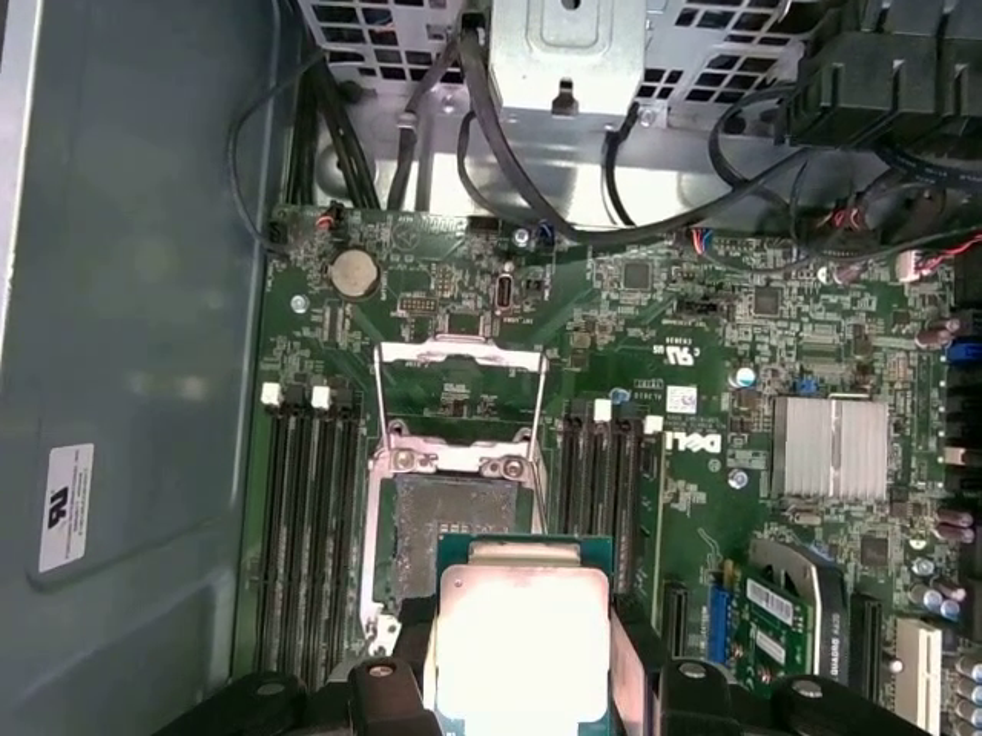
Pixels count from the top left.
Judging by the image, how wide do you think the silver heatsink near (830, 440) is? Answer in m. Just about 0.046 m.
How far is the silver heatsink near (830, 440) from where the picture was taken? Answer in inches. Depth: 9.9 in.
